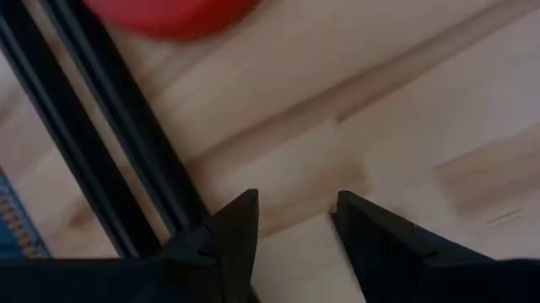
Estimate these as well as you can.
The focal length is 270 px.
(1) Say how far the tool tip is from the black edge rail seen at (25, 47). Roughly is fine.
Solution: 0.22 metres
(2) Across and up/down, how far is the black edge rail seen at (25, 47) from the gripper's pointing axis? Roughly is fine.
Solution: left by 0.18 metres and up by 0.06 metres
